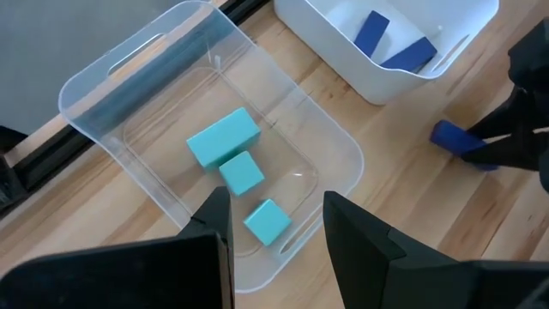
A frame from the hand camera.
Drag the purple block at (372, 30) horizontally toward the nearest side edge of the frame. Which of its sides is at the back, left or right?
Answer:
left
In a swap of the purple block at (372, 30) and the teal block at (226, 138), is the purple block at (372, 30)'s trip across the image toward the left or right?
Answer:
left
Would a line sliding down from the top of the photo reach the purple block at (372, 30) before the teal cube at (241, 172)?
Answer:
yes
